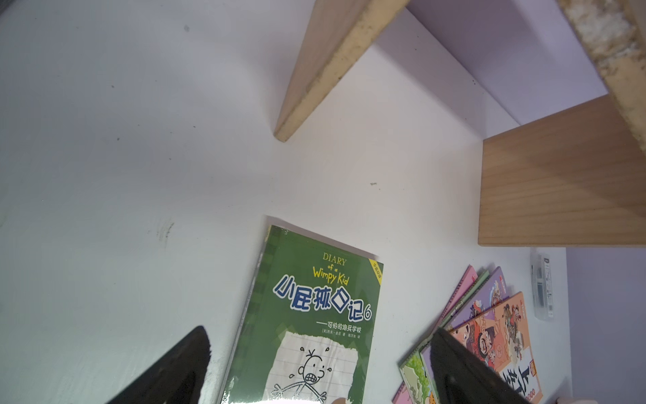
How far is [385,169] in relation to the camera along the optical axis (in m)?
0.32

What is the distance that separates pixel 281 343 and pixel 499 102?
0.64m

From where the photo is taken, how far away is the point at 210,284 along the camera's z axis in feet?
0.64

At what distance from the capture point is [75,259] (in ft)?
0.52

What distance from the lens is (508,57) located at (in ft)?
1.44

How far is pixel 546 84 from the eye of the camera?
0.47 metres

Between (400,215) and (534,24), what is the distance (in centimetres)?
38.5

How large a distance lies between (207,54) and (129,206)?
0.15m

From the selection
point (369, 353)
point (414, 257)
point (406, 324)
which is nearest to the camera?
point (369, 353)

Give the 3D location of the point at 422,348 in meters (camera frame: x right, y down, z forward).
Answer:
(0.130, 0.179, 0.294)

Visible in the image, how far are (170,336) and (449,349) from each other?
19.8 centimetres

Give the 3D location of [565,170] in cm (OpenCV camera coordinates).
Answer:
(35.7, -4.3, 34.1)

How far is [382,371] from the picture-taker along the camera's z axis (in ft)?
0.88

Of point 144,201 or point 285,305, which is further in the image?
point 285,305

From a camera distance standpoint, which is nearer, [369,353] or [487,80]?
[369,353]

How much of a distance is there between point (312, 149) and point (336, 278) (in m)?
0.14

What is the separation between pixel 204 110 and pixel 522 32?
0.52m

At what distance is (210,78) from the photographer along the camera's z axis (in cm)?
22.3

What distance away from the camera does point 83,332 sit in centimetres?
15.3

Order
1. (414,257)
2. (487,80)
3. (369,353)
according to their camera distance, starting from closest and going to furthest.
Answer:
(369,353) → (414,257) → (487,80)

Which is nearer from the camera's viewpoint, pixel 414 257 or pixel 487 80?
pixel 414 257

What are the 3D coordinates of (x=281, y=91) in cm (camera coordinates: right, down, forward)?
(-4.7, -11.7, 25.9)

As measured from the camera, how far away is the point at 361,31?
0.12 m
